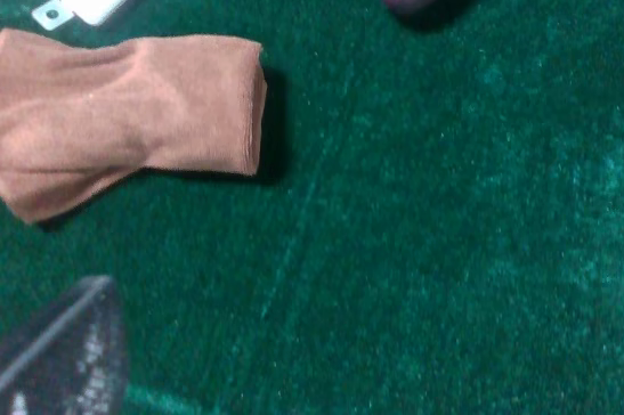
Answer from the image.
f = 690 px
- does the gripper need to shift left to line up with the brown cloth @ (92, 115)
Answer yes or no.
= yes
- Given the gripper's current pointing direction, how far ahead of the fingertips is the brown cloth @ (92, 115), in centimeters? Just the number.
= 27.6
